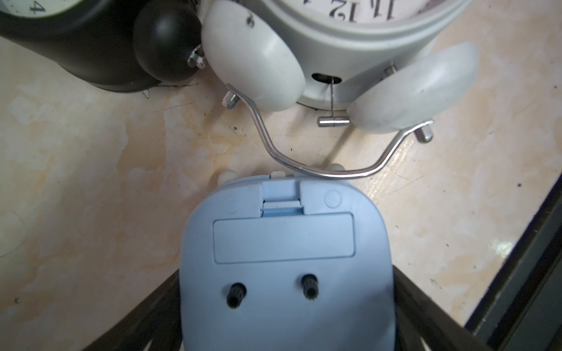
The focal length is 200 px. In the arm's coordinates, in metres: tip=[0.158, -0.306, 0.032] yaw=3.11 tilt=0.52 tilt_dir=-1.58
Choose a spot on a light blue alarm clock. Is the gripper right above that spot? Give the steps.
Light blue alarm clock: pixel (286, 258)
Going straight down, the gripper lands at: (283, 279)
Offset right in the image ≈ 0.002 m
Offset up in the image ≈ 0.015 m
Image right, in the arm's axes = (cos(yaw), sin(yaw)) = (cos(3.11), sin(3.11)) = (-1.000, 0.032)
Image up, in the arm's axes = (-sin(yaw), cos(yaw)) = (-0.032, -1.000)
Move = offset right * image right + offset up * image up = 0.002 * (-1.000, 0.032) + 0.015 * (-0.032, -1.000) = (-0.002, -0.015) m
Target = tip + move = (0.158, -0.306) + (-0.002, -0.015) = (0.156, -0.321) m
Length of the move = sqrt((-0.002)^2 + (-0.015)^2) = 0.015 m
Lined up (within 0.02 m)? 0.015 < 0.02, so yes
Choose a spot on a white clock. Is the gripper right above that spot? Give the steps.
White clock: pixel (349, 52)
Going straight down, the gripper lands at: (283, 279)
Offset right in the image ≈ 0.027 m
Offset up in the image ≈ 0.094 m
Image right, in the arm's axes = (cos(yaw), sin(yaw)) = (cos(3.11), sin(3.11)) = (-1.000, 0.032)
Image up, in the arm's axes = (-sin(yaw), cos(yaw)) = (-0.032, -1.000)
Move = offset right * image right + offset up * image up = 0.027 * (-1.000, 0.032) + 0.094 * (-0.032, -1.000) = (-0.030, -0.093) m
Target = tip + move = (0.158, -0.306) + (-0.030, -0.093) = (0.128, -0.399) m
Length of the move = sqrt((-0.030)^2 + (-0.093)^2) = 0.098 m
Lined up (within 0.02 m)? 0.098 >= 0.02, so no
